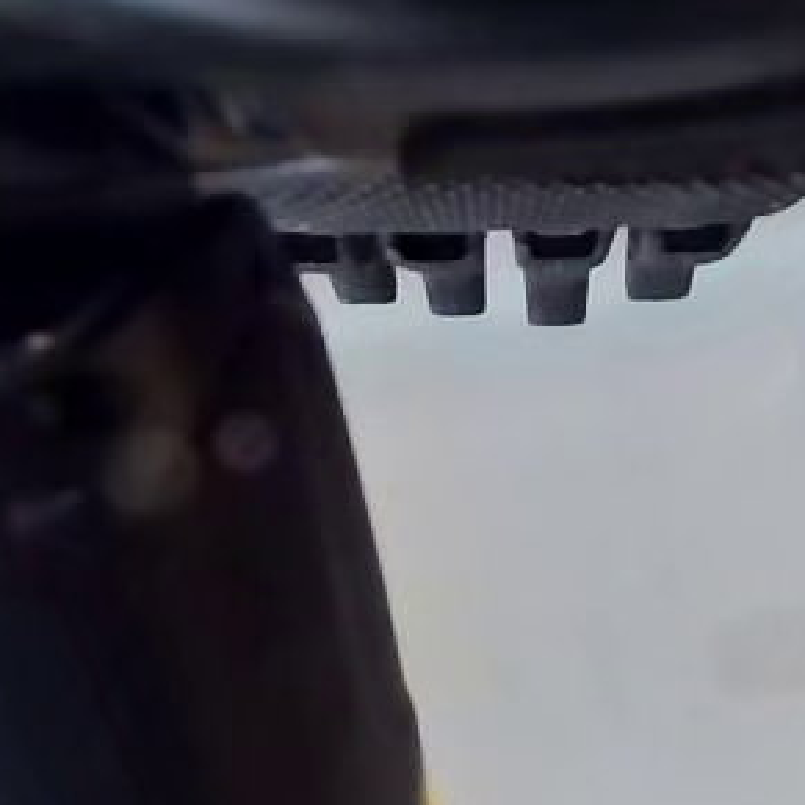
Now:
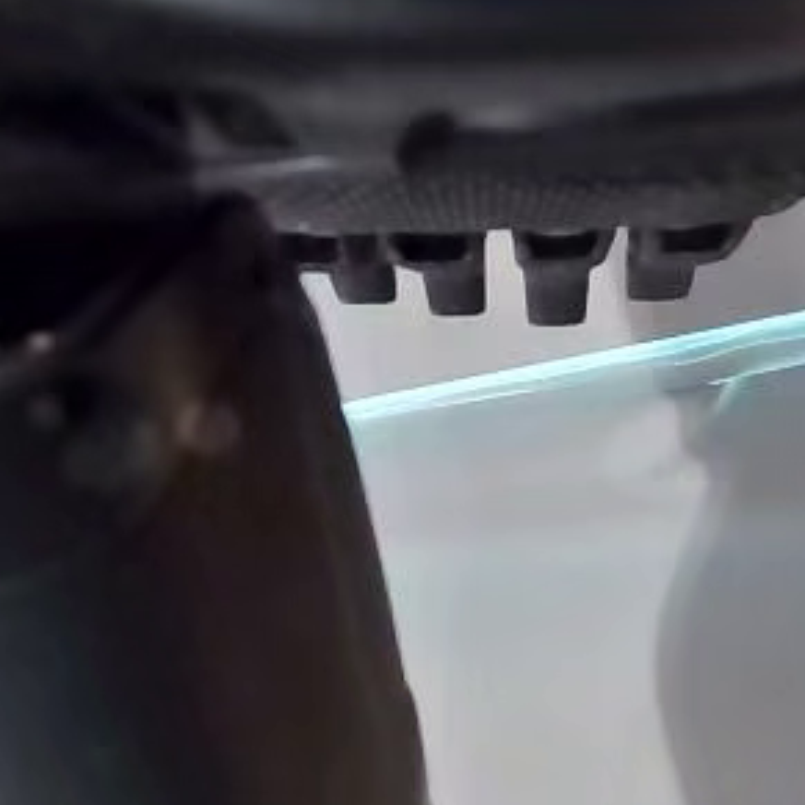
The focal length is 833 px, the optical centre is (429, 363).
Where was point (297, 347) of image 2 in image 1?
on the gripper
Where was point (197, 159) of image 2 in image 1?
on the gripper
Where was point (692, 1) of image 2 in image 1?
on the gripper
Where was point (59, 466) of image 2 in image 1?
on the gripper
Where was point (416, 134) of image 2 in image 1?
on the gripper
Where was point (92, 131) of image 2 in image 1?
on the gripper
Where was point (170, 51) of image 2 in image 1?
on the gripper
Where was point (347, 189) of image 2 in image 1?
on the gripper
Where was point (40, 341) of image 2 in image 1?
on the gripper
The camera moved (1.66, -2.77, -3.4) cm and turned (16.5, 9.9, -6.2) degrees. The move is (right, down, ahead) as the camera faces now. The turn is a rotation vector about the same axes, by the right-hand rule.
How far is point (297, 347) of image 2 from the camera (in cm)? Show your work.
Same point in image 1: it moves with the camera, so can't triangulate
Estimated depth ≈ 8.0 cm
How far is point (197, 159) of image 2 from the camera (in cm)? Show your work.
Same point in image 1: it moves with the camera, so can't triangulate
Estimated depth ≈ 7.2 cm
